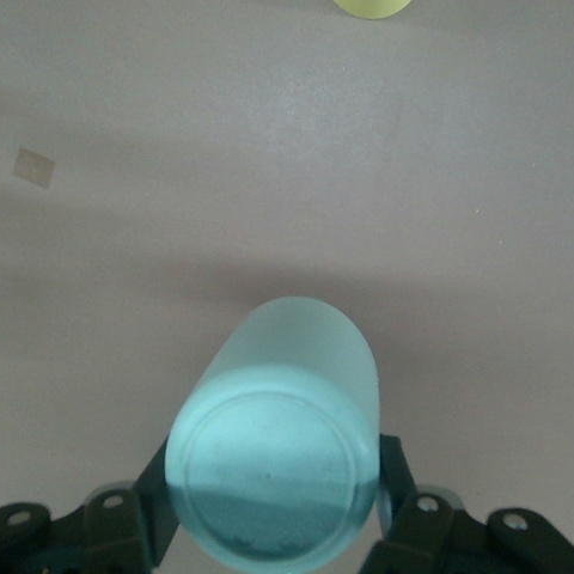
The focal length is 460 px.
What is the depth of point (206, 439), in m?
0.114
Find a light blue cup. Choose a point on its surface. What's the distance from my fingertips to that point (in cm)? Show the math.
Where the fingertips would meet: at (287, 457), depth: about 16.4 cm
Light blue cup: at (273, 447), depth: about 11.2 cm
Ahead = object depth - fingertip depth = 11.2 - 16.4 = -5.2 cm
Right of the fingertips: about 0.0 cm
Down from the fingertips: about -2.1 cm
Total distance = sqrt(ahead^2 + right^2 + down^2) = sqrt((-5.2)^2 + 0.0^2 + (-2.1)^2) = 5.6 cm
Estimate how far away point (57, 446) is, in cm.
41.2
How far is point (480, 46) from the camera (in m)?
0.340
